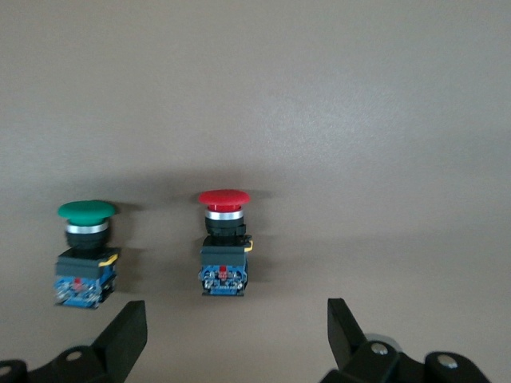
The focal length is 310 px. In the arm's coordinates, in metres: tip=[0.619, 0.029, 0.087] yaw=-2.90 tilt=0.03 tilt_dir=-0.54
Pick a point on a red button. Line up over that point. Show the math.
Red button: at (224, 243)
Where the gripper would land: (244, 263)
Gap right in the image: about -0.014 m
Gap up in the image: about 0.015 m
Image right, in the arm's axes = (cos(yaw), sin(yaw)) = (cos(-2.90), sin(-2.90)) = (-0.971, -0.239)
Image up, in the arm's axes = (-sin(yaw), cos(yaw)) = (0.239, -0.971)
Move = gap right * image right + gap up * image up = -0.014 * (-0.971, -0.239) + 0.015 * (0.239, -0.971) = (0.017, -0.011) m
Target = tip + move = (0.619, 0.029) + (0.017, -0.011) = (0.636, 0.018) m
Distance to move = sqrt(0.017^2 + (-0.011)^2) = 0.02025 m
Lined up before the move (within 0.02 m)? 0.02025 >= 0.02, so no
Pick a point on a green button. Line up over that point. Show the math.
Green button: at (83, 255)
Where the gripper would land: (244, 263)
Gap right in the image: about -0.123 m
Gap up in the image: about 0.007 m
Image right, in the arm's axes = (cos(yaw), sin(yaw)) = (cos(-2.90), sin(-2.90)) = (-0.971, -0.239)
Image up, in the arm's axes = (-sin(yaw), cos(yaw)) = (0.239, -0.971)
Move = gap right * image right + gap up * image up = -0.123 * (-0.971, -0.239) + 0.007 * (0.239, -0.971) = (0.121, 0.023) m
Target = tip + move = (0.619, 0.029) + (0.121, 0.023) = (0.740, 0.052) m
Distance to move = sqrt(0.121^2 + 0.023^2) = 0.123 m
Lined up before the move (within 0.02 m)? 0.123 >= 0.02, so no
